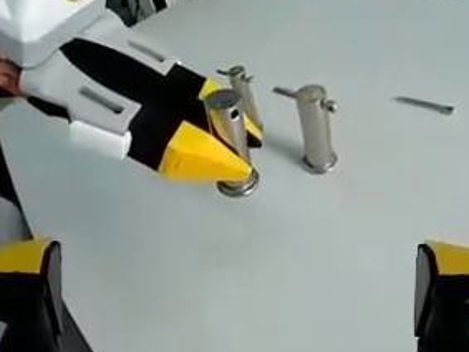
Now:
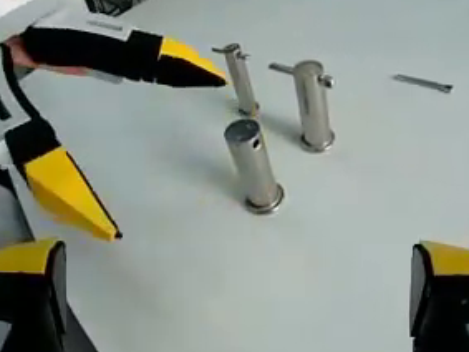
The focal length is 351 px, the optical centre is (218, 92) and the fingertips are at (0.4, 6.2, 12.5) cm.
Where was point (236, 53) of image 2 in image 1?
[240, 76]
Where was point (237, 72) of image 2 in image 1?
[241, 93]
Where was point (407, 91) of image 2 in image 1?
[409, 112]
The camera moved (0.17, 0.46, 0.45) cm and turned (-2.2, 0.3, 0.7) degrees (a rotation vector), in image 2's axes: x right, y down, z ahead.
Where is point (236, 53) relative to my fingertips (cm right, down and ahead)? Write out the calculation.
In image 1: (240, 76)
Lens distortion: small
Without the rotation = (240, 76) rotated by (2.2, -0.3, -0.7) degrees = (238, 62)
Disparity in y = 62 - 53 = 9 px, too small to triangulate
Depth: about 26.2 cm
Right of the camera = (x - centre x) * depth / focal length = (236 - 218) * 26.2 / 351 = 1.3 cm
Down from the camera = (y - centre y) * depth / focal length = (53 - 92) * 26.2 / 351 = -2.9 cm
Offset = (right, down, depth) - fingertips = (1.3, -2.9, 26.2) - (0.4, 6.2, 12.5) = (0.9, -9.1, 13.7) cm
Between the fingers? no
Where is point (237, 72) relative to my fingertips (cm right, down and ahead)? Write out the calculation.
In image 1: (241, 93)
Lens distortion: small
Without the rotation = (241, 93) rotated by (2.2, -0.3, -0.7) degrees = (239, 79)
Disparity in y = 79 - 72 = 7 px, too small to triangulate
Depth: about 27.1 cm
Right of the camera = (x - centre x) * depth / focal length = (237 - 218) * 27.1 / 351 = 1.5 cm
Down from the camera = (y - centre y) * depth / focal length = (72 - 92) * 27.1 / 351 = -1.5 cm
Offset = (right, down, depth) - fingertips = (1.5, -1.5, 27.1) - (0.4, 6.2, 12.5) = (1.1, -7.7, 14.6) cm
Between the fingers? no
